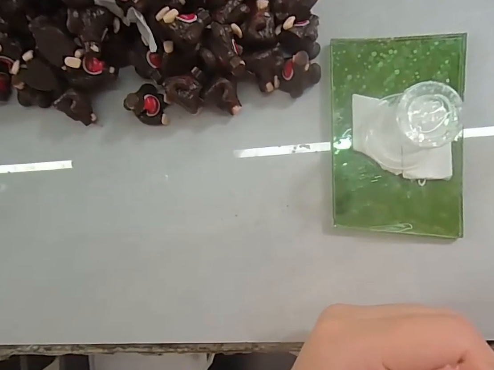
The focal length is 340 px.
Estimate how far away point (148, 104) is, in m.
0.177
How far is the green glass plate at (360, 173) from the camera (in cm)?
17.8
